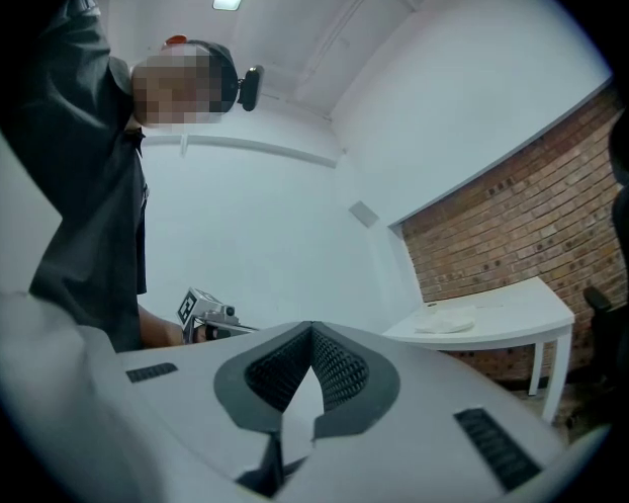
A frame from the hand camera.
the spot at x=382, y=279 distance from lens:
109.7 centimeters
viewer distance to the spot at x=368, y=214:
113.0 centimeters
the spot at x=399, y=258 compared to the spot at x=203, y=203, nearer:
the spot at x=203, y=203
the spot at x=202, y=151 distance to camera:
76.0 centimeters
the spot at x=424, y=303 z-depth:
97.7 centimeters
